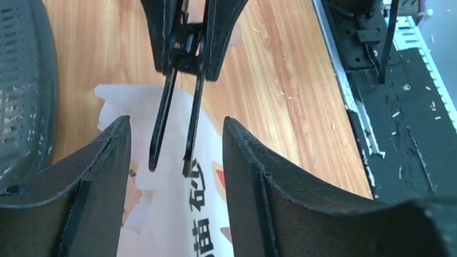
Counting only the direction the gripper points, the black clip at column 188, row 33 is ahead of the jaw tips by 1 in.
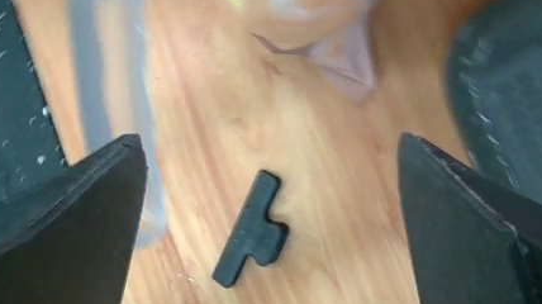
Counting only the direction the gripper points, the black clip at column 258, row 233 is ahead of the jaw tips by 4 in.
